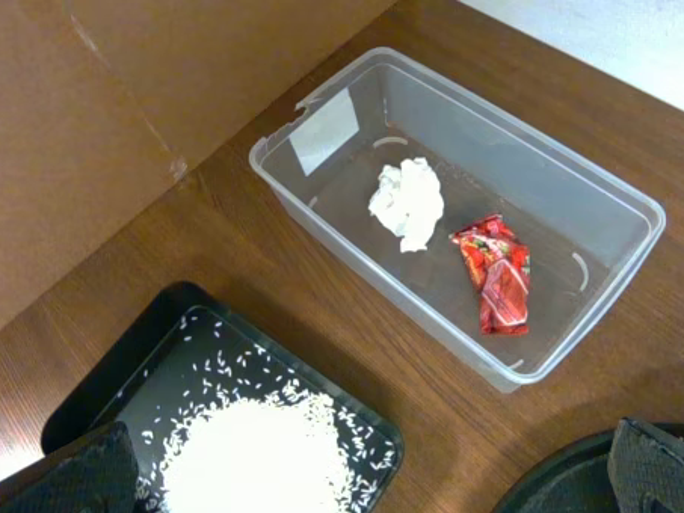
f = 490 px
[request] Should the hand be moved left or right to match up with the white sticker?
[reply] Left
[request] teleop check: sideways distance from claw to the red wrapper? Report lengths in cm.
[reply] Right by 11 centimetres
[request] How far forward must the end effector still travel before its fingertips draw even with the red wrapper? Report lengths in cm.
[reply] ~34 centimetres
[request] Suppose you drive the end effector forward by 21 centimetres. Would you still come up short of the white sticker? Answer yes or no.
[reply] Yes
